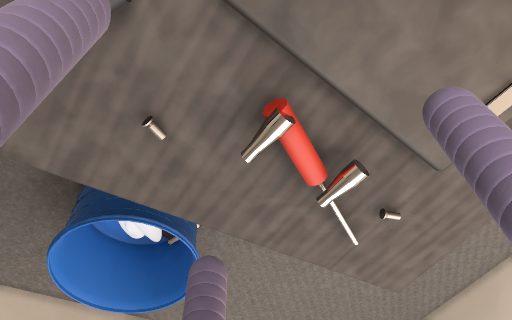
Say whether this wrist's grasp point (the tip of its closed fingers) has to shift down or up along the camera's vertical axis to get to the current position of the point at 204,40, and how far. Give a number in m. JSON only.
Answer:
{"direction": "up", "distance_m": 0.111}

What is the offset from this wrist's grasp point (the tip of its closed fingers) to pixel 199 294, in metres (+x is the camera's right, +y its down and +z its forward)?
(-0.020, 0.059, 0.013)

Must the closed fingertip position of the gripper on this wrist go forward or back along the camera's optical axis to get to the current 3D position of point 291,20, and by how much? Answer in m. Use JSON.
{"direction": "forward", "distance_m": 0.219}

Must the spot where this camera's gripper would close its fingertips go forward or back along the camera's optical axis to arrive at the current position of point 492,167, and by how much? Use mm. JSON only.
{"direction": "back", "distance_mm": 47}

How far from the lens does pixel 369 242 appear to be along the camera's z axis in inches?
23.29

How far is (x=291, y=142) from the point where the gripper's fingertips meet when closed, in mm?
295

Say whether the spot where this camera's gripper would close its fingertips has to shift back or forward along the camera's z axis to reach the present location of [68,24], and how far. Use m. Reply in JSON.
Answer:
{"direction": "back", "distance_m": 0.059}

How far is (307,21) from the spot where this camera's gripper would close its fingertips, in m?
0.257

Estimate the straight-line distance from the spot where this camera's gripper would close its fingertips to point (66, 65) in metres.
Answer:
0.072

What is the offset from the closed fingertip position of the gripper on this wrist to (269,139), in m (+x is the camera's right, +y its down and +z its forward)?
(0.016, -0.015, 0.273)

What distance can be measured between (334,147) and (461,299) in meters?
1.994

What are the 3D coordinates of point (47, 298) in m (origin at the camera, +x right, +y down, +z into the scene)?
(-0.952, 0.633, 1.788)

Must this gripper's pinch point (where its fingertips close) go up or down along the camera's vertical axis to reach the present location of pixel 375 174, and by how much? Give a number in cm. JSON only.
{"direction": "down", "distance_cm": 2.6}

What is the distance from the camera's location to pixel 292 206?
533mm

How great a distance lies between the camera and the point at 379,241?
59.2cm

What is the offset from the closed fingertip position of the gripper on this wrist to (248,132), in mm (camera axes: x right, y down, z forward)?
(-7, -25, 314)

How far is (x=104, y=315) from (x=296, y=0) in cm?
191.8

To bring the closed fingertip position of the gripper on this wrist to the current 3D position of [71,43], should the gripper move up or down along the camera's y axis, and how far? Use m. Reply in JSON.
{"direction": "up", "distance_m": 0.018}

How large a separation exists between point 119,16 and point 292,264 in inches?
63.01

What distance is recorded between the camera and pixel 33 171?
4.527 ft
